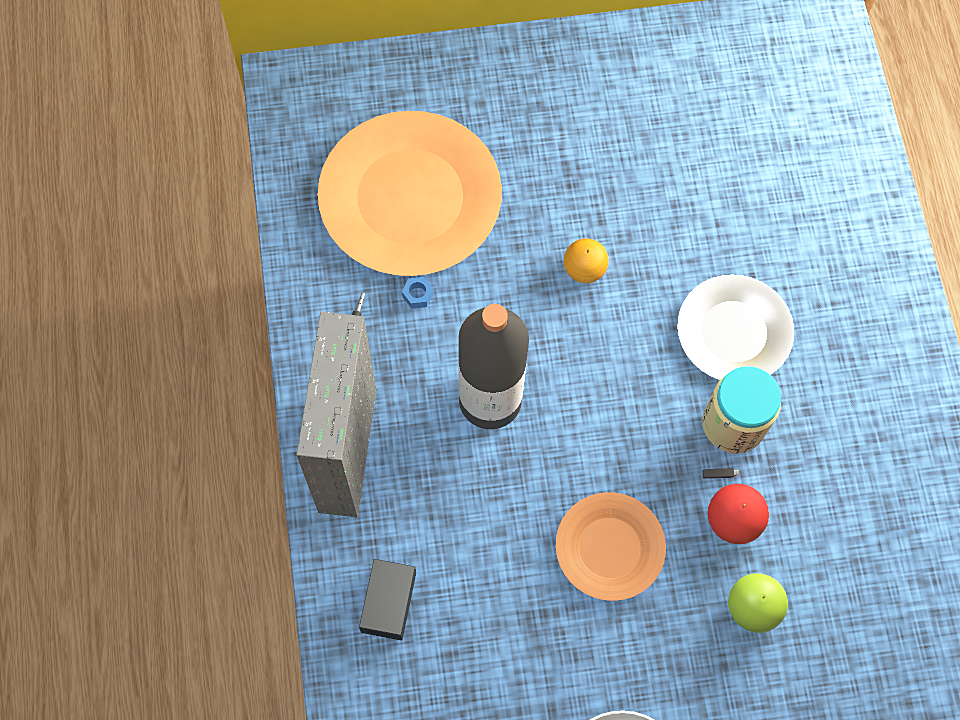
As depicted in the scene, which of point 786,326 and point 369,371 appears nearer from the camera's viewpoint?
point 369,371

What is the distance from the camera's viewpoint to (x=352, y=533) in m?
1.939

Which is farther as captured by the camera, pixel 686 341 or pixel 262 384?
pixel 262 384

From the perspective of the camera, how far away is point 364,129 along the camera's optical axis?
2136mm

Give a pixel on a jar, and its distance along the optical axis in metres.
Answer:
[741, 409], 1.879 metres

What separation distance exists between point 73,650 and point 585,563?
1263mm

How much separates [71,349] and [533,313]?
4.229 ft

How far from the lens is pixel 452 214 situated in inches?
82.77

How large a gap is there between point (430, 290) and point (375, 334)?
10.0cm

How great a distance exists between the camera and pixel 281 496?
2.856 metres

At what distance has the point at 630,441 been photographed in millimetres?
1989

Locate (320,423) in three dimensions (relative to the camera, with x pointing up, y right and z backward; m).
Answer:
(-0.075, -0.189, -1.705)

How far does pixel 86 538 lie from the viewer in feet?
9.260

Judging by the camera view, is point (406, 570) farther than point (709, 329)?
No

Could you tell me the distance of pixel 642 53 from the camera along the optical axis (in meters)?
2.205

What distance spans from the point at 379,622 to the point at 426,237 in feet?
1.866

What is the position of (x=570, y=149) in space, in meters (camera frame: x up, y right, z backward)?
(0.314, 0.135, -2.146)

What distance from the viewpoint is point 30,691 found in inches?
107.05
